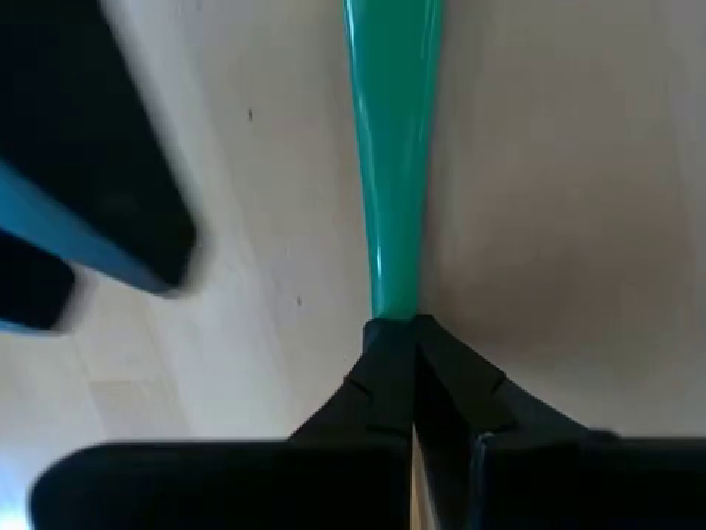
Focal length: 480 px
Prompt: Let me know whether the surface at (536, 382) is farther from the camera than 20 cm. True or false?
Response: false

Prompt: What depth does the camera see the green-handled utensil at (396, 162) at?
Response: 9 cm

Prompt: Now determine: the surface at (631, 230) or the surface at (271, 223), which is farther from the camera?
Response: the surface at (271, 223)

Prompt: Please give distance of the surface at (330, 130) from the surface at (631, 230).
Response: 6 cm

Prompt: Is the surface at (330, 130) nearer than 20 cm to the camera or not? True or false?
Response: true

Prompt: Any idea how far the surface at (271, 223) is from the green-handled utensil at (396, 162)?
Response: 4 cm

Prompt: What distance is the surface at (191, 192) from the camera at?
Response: 12 cm

